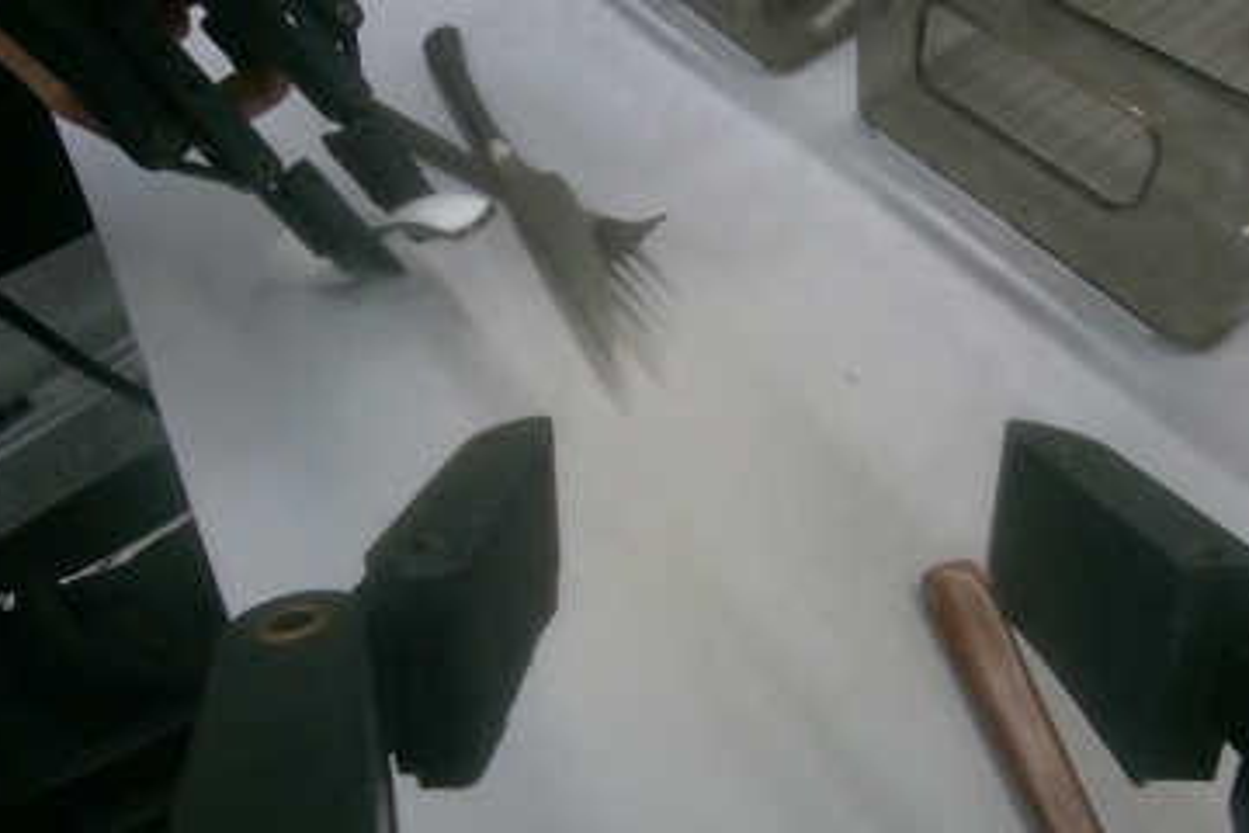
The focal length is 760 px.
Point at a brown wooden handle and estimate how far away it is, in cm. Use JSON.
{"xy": [1007, 692], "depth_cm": 17.3}
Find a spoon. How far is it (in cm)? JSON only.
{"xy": [435, 216], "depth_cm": 24.8}
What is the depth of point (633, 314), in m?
0.254
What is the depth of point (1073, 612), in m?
0.084
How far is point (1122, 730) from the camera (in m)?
0.076
